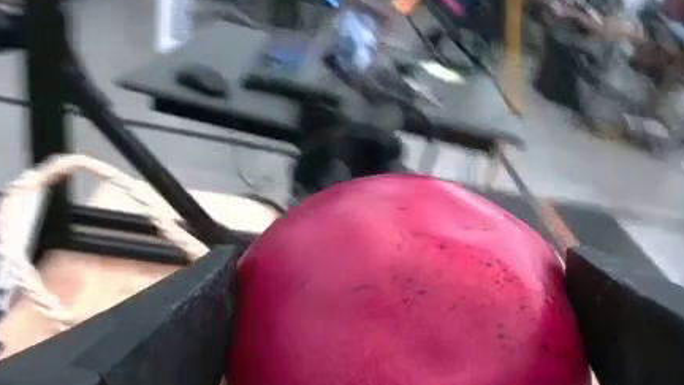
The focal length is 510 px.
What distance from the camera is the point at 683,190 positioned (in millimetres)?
3767

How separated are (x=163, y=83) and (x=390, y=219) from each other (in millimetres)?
997

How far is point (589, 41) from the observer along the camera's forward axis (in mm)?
5000

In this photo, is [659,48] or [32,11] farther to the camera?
[659,48]

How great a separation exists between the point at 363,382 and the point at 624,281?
4.7cm

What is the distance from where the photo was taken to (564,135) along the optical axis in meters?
4.292

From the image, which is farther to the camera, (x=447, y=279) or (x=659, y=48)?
(x=659, y=48)

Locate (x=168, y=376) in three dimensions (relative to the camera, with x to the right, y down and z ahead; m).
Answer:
(-0.025, 0.027, 0.076)

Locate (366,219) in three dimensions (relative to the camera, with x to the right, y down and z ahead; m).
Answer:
(0.005, 0.005, 0.097)

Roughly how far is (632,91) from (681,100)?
0.460 m

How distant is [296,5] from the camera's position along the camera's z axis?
3749 millimetres

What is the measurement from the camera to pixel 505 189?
3.110m

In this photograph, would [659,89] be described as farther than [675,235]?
Yes

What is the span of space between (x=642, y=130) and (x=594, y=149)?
73.9cm

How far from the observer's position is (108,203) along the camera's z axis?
0.739 metres

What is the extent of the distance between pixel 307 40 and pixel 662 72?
4313 millimetres

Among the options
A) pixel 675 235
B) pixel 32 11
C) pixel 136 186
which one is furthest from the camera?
pixel 675 235

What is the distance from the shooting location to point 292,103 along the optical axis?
3.434 ft

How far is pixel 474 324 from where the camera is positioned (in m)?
0.086

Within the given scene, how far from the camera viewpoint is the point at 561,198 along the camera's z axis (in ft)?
10.441

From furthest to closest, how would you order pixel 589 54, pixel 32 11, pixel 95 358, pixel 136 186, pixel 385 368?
pixel 589 54, pixel 32 11, pixel 136 186, pixel 385 368, pixel 95 358

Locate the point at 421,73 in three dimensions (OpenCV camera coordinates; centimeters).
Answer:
(18.4, -27.2, 116.4)
